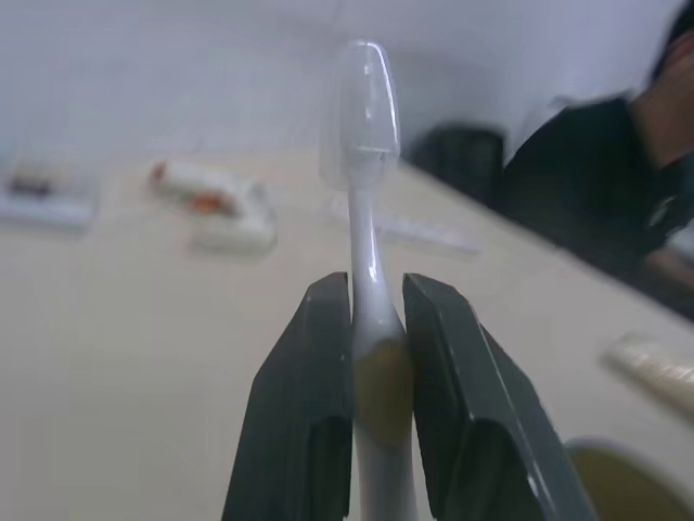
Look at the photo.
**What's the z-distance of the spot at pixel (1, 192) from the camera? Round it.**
approx. 0.34m

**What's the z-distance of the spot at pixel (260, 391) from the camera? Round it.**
approx. 0.07m

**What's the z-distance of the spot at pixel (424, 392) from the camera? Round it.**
approx. 0.07m

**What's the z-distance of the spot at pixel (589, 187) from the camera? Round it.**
approx. 0.84m

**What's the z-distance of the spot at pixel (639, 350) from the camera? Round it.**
approx. 0.47m

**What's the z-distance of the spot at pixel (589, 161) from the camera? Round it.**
approx. 0.84m

